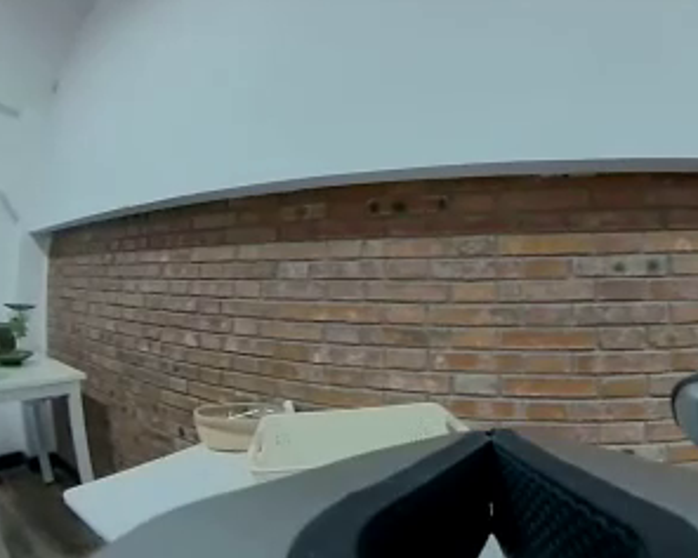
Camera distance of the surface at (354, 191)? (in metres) Roughly 1.025 m.
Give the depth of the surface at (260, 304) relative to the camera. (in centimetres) Its depth is about 117.0 cm.
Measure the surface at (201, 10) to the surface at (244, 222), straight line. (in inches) The distance is about 37.2 in.
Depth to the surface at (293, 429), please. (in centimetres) I'd estimate 72.8 cm.
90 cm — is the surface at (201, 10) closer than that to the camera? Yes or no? no
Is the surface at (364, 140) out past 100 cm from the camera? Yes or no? no
